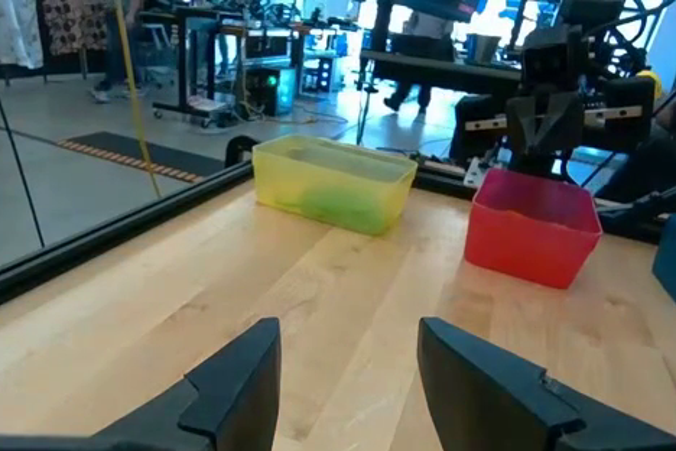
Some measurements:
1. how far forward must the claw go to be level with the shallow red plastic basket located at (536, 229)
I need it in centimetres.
35.1 centimetres
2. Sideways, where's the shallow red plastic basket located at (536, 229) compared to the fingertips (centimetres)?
right by 21.6 centimetres
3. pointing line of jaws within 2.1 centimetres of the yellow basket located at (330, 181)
no
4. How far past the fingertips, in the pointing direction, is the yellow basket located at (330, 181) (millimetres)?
442 millimetres
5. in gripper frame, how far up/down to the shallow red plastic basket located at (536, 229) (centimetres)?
down by 6.9 centimetres
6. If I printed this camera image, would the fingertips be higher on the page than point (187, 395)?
yes
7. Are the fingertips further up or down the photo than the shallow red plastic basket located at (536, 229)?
down
